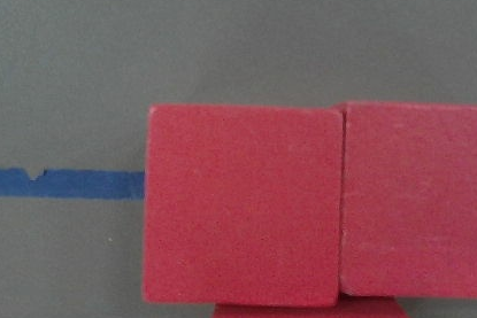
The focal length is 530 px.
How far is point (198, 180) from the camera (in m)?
0.140
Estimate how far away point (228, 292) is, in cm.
14.0
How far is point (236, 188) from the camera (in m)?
0.140
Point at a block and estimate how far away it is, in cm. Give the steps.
Location: (241, 230)
Edge pixels: (240, 303), (245, 107)
Apparent span = sqrt((245 - 240)^2 + (303 - 107)^2) = 196 px
True span: about 5.2 cm
Distance from the camera = focal length * true span / apparent span = 530 * 5.2 / 196 = 14.1 cm
